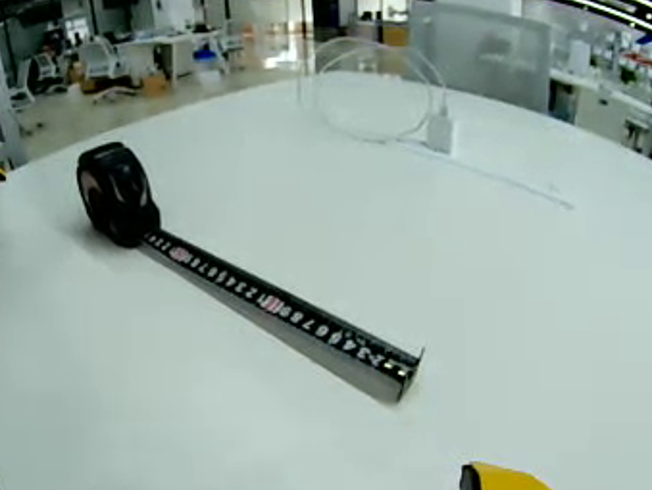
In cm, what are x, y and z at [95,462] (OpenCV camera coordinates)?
(-10.8, 10.8, 15.6)

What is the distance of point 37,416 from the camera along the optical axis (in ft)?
0.57

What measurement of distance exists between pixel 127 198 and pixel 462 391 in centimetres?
29.2

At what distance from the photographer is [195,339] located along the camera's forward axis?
0.24 meters

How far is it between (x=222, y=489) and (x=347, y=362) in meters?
0.10

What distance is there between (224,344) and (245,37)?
18.994ft

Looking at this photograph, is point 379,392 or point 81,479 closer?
point 81,479

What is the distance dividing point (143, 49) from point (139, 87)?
0.56 meters

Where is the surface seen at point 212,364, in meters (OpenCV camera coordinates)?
(-0.064, 0.069, 0.221)

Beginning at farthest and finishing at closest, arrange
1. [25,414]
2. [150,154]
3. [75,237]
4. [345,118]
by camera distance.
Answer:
[345,118] → [150,154] → [75,237] → [25,414]

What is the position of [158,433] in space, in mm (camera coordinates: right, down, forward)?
(-81, 96, 177)

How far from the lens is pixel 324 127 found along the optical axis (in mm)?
616

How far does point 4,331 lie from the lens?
23.1cm

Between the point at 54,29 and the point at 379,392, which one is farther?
the point at 54,29

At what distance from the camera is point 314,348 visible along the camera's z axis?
0.24 metres

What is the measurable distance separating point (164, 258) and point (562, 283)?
0.34 meters

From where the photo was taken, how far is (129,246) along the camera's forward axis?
1.080 ft

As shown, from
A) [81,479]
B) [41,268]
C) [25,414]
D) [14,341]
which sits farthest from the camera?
[41,268]

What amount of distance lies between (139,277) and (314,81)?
2.537 ft

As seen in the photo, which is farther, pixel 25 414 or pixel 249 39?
pixel 249 39

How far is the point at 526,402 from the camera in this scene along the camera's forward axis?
0.21 m

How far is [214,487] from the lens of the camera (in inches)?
6.17

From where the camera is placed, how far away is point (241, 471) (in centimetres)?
16.5
